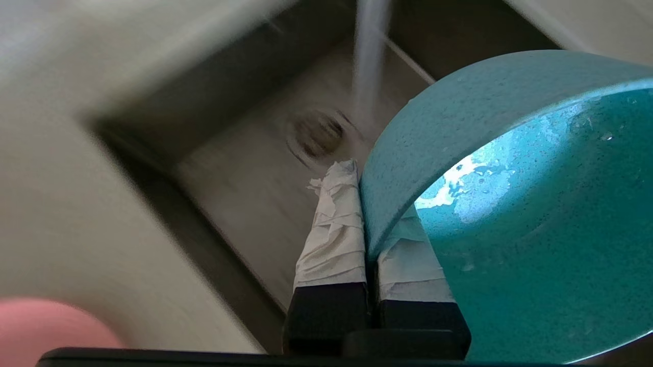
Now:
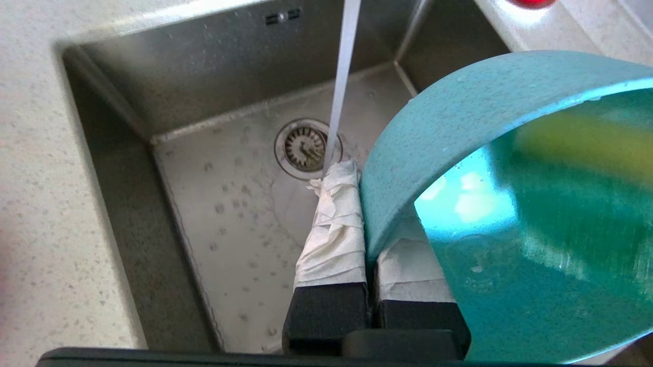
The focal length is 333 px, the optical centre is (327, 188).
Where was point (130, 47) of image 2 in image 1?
[150, 98]
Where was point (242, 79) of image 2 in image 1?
[250, 95]
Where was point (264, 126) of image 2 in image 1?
[279, 133]
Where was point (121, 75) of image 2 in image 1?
[146, 126]
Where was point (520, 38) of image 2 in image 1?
out of view
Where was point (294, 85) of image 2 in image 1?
[295, 86]
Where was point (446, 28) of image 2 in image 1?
out of view
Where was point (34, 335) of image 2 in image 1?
out of view
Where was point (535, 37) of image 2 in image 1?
out of view
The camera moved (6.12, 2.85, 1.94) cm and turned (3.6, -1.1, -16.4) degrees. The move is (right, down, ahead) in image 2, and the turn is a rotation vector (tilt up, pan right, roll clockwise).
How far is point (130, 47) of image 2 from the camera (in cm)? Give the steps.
Match in image 1: (150, 98)
Lens distortion: small
With the camera's turn undone = (150, 98) rotated by (-3.6, 1.1, 16.4) degrees = (190, 77)
Shift in x = 190 - 130 = 60 px
Pixels from centre = 190 - 327 = -137 px
Depth = (focal length * move right - pixels from centre * move ahead) / shift = (333 * 6.12 - (-137) * 1.94) / 60 = (2037.96 - (-265.78)) / 60 = 2303.74 / 60 = 38.4 cm
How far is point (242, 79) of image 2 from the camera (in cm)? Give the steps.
Match in image 1: (250, 95)
Lens distortion: small
With the camera's turn undone = (250, 95) rotated by (-3.6, 1.1, 16.4) degrees = (284, 101)
Shift in x = 284 - 242 = 42 px
Pixels from centre = 284 - 327 = -43 px
Depth = (focal length * move right - pixels from centre * move ahead) / shift = (333 * 6.12 - (-43) * 1.94) / 42 = (2037.96 - (-83.42)) / 42 = 2121.38 / 42 = 50.5 cm
